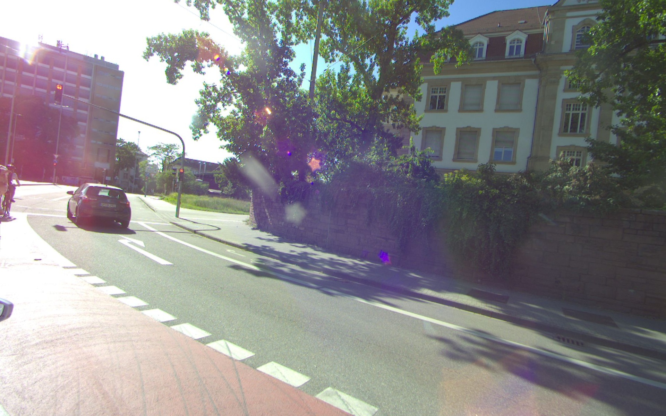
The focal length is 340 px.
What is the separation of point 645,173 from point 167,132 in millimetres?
23216

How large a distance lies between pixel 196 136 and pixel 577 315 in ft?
56.6

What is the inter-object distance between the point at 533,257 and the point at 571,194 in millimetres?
1782

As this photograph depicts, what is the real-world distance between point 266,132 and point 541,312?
13692 mm

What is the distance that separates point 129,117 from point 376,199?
15.9m

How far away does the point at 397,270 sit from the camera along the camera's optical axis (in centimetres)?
1054

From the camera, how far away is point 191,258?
8.90 meters

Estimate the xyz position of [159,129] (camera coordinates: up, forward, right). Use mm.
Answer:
(5220, 21120, -10791)

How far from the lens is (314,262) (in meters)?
10.5

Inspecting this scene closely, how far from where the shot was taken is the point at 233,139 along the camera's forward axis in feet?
69.4

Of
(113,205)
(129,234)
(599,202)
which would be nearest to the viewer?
(599,202)

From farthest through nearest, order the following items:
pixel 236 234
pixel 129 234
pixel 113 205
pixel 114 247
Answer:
pixel 236 234, pixel 113 205, pixel 129 234, pixel 114 247

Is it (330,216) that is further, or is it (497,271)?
(330,216)

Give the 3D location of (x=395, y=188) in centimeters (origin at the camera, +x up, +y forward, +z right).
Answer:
(97, 1192, 213)

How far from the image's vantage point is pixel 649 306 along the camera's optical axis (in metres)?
7.89

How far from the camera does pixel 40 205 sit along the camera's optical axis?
18183 mm

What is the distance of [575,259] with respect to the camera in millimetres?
8600

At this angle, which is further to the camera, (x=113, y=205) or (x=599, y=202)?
(x=113, y=205)

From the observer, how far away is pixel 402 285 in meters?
8.55

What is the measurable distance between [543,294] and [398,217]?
14.7 ft

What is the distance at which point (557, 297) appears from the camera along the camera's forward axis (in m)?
8.76

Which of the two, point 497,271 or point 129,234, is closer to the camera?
point 497,271

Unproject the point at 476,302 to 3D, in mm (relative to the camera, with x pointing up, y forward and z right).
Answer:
(-1831, 7680, 3190)
